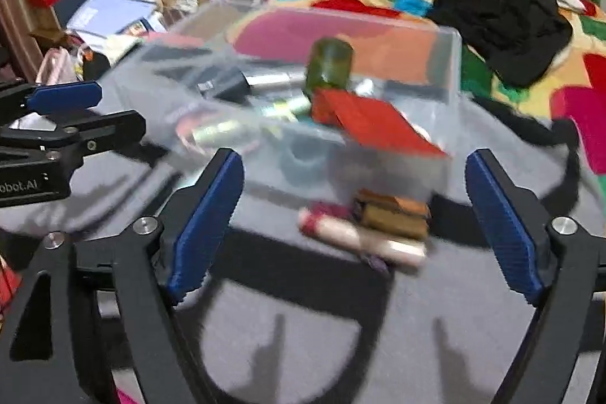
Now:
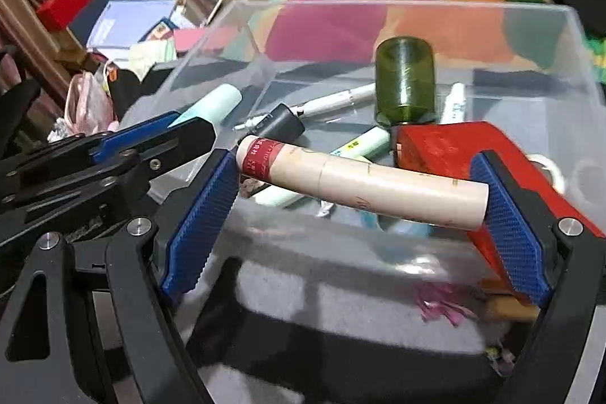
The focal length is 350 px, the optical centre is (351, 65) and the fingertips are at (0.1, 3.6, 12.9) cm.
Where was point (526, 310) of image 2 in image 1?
[391, 220]
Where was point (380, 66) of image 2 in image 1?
[313, 59]
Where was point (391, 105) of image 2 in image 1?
[315, 81]
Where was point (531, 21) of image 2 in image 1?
[426, 40]
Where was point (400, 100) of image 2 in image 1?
[321, 79]
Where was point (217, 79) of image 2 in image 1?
[183, 59]
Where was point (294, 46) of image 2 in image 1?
[252, 45]
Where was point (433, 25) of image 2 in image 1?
[363, 50]
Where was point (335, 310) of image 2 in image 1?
[249, 212]
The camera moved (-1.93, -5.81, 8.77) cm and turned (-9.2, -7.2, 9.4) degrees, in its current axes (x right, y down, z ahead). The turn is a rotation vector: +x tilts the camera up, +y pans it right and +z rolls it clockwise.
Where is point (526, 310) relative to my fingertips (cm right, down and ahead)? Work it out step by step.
Match in image 1: (391, 220)
Lens distortion: too large to triangulate
Depth: about 11.7 cm
Right of the camera: about 8.1 cm
Down from the camera: about 11.4 cm
Offset = (right, down, depth) - fingertips = (8.1, 11.4, 11.7) - (0.1, 3.6, 12.9) = (8.0, 7.8, -1.2) cm
If I closed now, would that point be between the fingertips? no
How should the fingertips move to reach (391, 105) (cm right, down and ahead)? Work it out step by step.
Match in image 1: (315, 81)
Lens distortion: small
Without the rotation = (315, 81) rotated by (9.2, 7.2, -9.4) degrees = (357, 27)
Shift in y = 27 - 105 = -78 px
Pixels from centre = 27 - 65 = -38 px
Depth = (focal length * move down - pixels from centre * move ahead) / shift = (350 * (-5.81) - (-38) * 8.77) / (-78) = (-2033.5 - (-333.26)) / (-78) = -1700.24 / (-78) = 21.8 cm
Right of the camera = (x - centre x) * depth / focal length = (391 - 351) * 21.8 / 350 = 2.5 cm
Down from the camera = (y - centre y) * depth / focal length = (105 - 65) * 21.8 / 350 = 2.5 cm
Offset = (right, down, depth) - fingertips = (2.5, 2.5, 21.8) - (0.1, 3.6, 12.9) = (2.4, -1.1, 8.9) cm
If I closed now, would that point be between the fingertips? no
